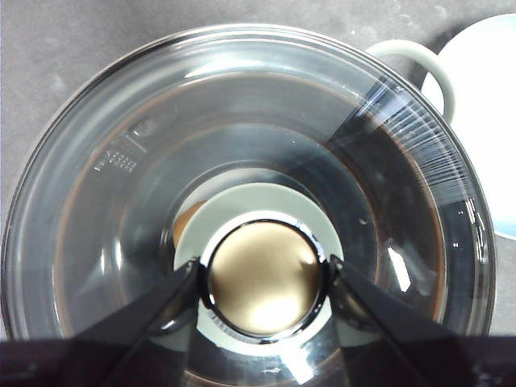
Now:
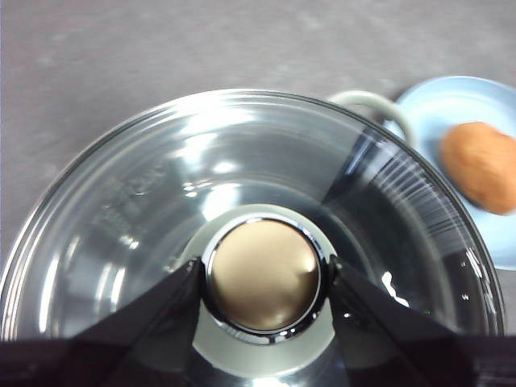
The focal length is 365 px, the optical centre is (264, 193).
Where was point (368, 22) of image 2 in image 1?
out of view
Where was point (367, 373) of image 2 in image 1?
on the gripper
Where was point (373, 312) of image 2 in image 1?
on the gripper
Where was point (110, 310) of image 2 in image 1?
[113, 257]
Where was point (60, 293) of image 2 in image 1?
[62, 240]
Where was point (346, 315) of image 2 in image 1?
on the gripper
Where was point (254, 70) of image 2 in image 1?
out of view
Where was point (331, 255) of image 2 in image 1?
on the gripper
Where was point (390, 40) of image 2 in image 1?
out of view
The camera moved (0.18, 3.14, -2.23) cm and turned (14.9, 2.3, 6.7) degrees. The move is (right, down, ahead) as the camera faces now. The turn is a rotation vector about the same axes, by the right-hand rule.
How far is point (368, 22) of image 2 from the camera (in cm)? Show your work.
Match in image 1: out of view, so can't triangulate
Estimated depth ≈ 43.0 cm
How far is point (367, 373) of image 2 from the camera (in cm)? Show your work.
Match in image 1: it moves with the camera, so can't triangulate
Estimated depth ≈ 9.2 cm
